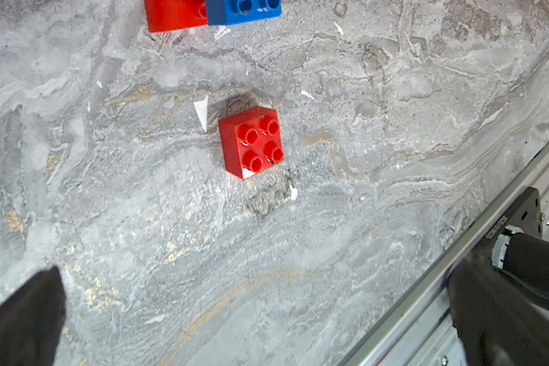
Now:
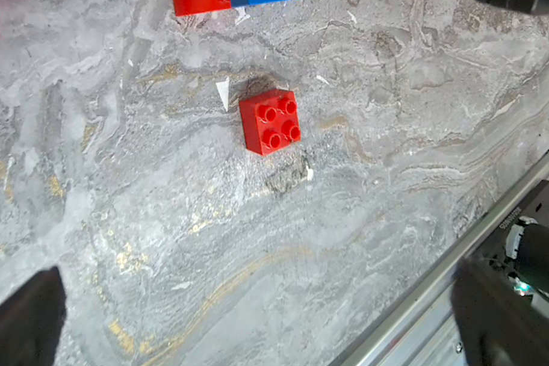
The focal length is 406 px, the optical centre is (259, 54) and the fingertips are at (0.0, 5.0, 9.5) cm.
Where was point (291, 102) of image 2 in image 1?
[273, 122]
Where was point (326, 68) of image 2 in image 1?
[311, 83]
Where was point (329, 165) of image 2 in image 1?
[313, 184]
